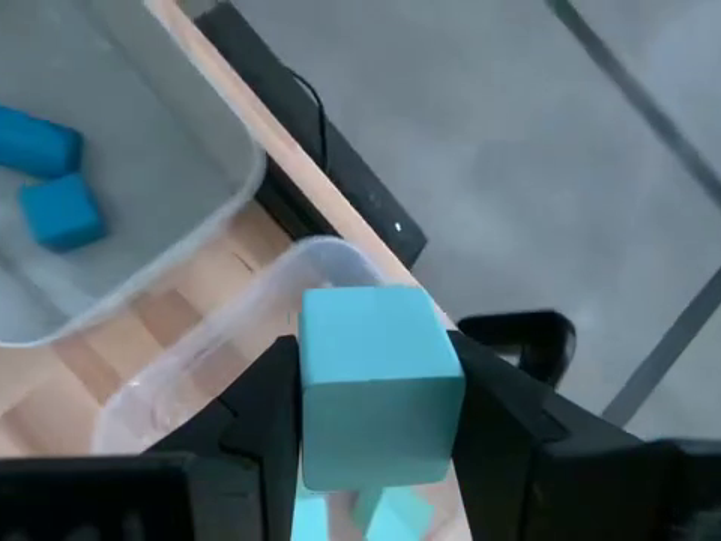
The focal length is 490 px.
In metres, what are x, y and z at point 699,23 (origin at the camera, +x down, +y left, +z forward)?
(-0.800, -1.091, 1.656)

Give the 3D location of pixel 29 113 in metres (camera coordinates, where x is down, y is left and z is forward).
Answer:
(-0.091, 0.192, 0.267)

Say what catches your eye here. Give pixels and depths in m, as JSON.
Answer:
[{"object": "smooth light-teal cube", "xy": [377, 382], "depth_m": 0.084}]

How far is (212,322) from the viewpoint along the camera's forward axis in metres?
0.282

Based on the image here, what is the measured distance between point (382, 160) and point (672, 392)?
1008 millimetres

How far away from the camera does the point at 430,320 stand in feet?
0.319

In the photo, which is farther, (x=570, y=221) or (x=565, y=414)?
(x=570, y=221)

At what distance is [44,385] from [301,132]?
51.3 centimetres

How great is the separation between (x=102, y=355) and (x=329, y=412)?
0.740 ft

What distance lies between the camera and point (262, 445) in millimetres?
66

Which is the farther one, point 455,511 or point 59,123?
point 455,511

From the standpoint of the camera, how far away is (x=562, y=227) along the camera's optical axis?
53.98 inches

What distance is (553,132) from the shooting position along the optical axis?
1418 millimetres

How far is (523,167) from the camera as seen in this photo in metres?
1.370

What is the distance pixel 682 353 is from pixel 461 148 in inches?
33.08

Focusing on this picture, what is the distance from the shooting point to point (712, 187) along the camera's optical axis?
61.08 inches

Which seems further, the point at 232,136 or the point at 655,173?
the point at 655,173

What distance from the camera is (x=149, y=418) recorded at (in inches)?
10.40
